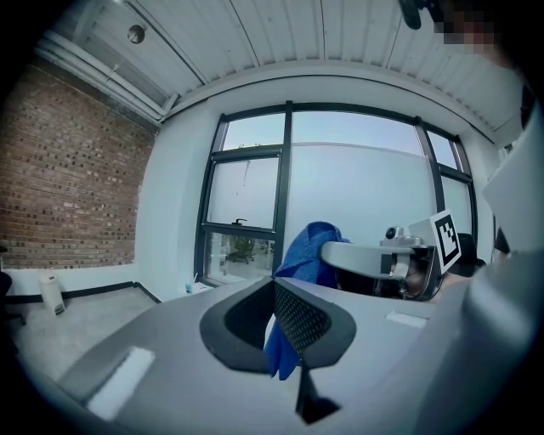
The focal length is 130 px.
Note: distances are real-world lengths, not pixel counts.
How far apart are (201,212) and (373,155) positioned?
1.941m

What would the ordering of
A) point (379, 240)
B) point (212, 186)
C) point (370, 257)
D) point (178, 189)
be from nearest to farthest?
point (370, 257), point (379, 240), point (178, 189), point (212, 186)

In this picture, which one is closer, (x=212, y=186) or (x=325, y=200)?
(x=325, y=200)

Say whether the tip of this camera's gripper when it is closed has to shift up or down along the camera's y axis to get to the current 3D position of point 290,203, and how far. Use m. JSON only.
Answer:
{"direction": "up", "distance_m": 0.160}

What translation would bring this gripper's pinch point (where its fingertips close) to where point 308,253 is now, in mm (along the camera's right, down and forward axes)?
(34, -11, 24)

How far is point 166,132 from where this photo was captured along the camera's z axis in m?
1.460

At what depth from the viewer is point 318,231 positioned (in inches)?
5.75

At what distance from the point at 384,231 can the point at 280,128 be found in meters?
1.510

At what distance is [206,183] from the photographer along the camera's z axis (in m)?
1.391

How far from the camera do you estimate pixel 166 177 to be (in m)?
1.259

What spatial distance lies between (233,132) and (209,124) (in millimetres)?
326

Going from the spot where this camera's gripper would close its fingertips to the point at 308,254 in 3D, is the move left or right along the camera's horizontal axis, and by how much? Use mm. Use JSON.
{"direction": "right", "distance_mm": 34}

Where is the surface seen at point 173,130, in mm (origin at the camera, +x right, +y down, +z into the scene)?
(-1404, -1235, 1397)

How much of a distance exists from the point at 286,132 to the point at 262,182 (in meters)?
0.606

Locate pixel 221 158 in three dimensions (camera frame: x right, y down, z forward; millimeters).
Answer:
(-574, -666, 1381)

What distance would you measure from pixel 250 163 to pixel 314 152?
68.6 centimetres

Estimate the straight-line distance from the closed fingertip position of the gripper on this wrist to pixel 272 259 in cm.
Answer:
114.3

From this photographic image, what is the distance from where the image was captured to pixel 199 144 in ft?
4.124

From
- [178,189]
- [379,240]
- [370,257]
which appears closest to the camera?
[370,257]

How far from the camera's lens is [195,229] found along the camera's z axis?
1.312m

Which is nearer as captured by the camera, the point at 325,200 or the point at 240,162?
the point at 325,200

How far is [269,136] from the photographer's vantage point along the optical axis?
1.320m

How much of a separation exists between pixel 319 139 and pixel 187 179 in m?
1.425

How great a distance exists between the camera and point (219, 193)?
139.8cm

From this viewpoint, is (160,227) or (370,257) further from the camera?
(160,227)

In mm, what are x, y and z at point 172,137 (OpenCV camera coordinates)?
(-1381, -1098, 1374)

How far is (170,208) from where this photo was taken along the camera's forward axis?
3.809ft
